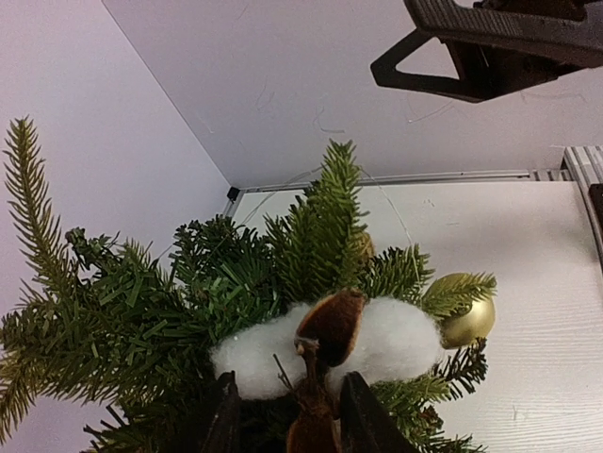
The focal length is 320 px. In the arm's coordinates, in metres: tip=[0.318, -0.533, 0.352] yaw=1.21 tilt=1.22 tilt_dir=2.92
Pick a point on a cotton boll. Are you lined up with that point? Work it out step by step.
Cotton boll: at (246, 353)
Spot straight below the gripper: (291, 387)
Gap right in the picture ≈ -0.009 m
Gap up in the picture ≈ 0.008 m
Picture right, in the arm's axes = (cos(yaw), sin(yaw)) = (cos(1.21), sin(1.21)) = (0.353, 0.936)
Picture up, in the arm's axes = (-sin(yaw), cos(yaw)) = (-0.936, 0.353)
Move = gap right * picture right + gap up * picture up = -0.009 * (0.353, 0.936) + 0.008 * (-0.936, 0.353) = (-0.011, -0.006) m
New position = tip + move = (0.318, -0.533) + (-0.011, -0.006) = (0.307, -0.539) m
Length of the move = sqrt((-0.011)^2 + (-0.006)^2) = 0.013 m
Lined up (within 0.02 m)? 0.013 < 0.02, so yes
